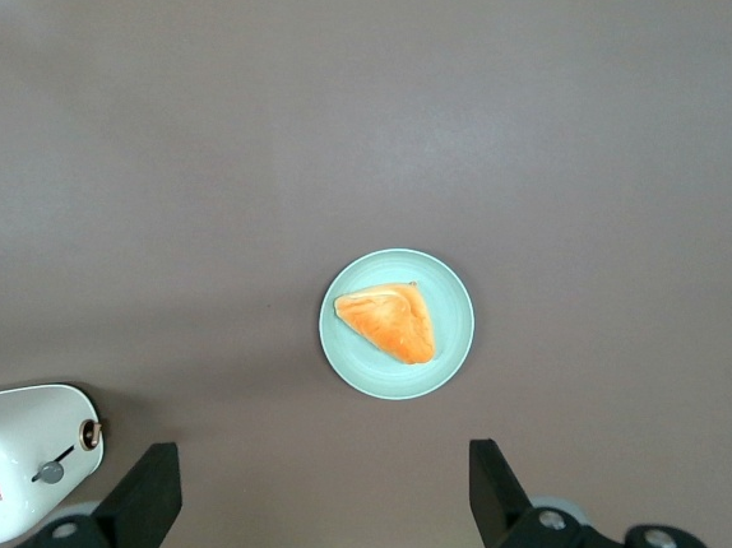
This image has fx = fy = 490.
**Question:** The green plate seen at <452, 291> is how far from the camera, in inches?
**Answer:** about 25.3 inches

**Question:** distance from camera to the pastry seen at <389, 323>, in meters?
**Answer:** about 0.617 meters

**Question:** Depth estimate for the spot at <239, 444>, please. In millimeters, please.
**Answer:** about 676 millimeters

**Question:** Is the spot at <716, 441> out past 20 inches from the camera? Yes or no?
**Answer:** yes

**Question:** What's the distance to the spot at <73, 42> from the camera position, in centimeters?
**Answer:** about 60.4 centimeters

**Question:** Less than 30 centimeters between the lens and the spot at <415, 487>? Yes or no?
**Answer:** no

